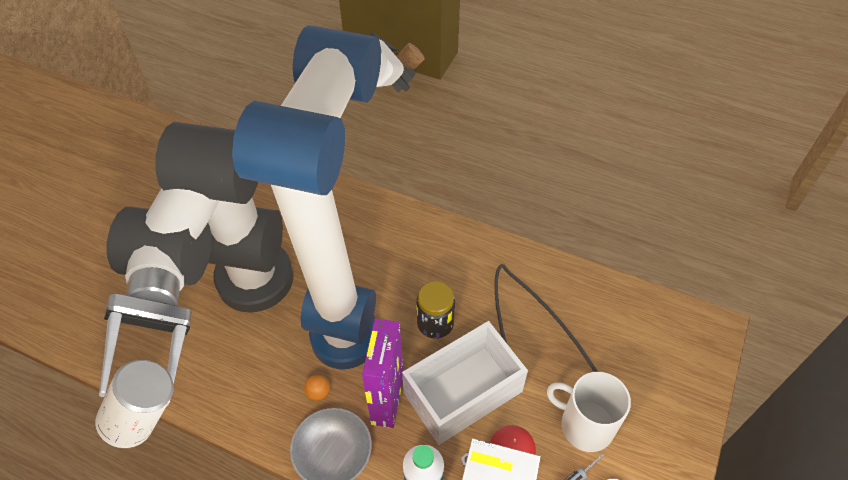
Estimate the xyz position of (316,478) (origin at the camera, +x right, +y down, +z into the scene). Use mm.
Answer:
(-166, 369, 1117)

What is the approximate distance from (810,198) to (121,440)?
7.440 feet

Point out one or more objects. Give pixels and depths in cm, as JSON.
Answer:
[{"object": "jar", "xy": [435, 309], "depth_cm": 119.1}, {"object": "can", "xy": [134, 403], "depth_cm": 88.4}]

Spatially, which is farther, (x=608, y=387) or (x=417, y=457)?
(x=608, y=387)

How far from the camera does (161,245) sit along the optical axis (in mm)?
1062

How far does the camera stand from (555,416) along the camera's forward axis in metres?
1.186

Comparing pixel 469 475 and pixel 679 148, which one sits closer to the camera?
pixel 469 475

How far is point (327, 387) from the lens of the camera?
46.65 inches

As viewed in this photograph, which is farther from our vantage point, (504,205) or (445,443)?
(504,205)

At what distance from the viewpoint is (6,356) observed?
2.096 metres

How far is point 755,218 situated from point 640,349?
1339 mm

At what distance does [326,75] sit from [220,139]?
0.705ft

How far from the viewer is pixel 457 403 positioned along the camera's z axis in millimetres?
1197

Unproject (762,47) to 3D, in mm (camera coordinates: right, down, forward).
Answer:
(1331, -757, 2840)

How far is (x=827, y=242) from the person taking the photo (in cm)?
230.4

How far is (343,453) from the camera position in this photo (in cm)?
114.9

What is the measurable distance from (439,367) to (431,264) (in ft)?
0.757

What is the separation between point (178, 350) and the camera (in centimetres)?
100.7
